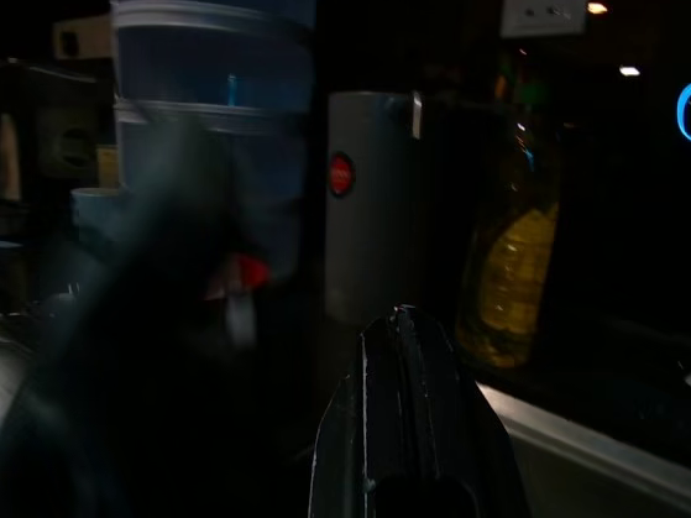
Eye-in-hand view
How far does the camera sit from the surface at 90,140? 88.9 cm.
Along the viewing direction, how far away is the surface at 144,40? 54.1 cm.
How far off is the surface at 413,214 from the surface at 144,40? 35.2 cm.
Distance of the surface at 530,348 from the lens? 46.6 cm.
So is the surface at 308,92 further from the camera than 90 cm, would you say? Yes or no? No.
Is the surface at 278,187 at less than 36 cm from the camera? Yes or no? No.
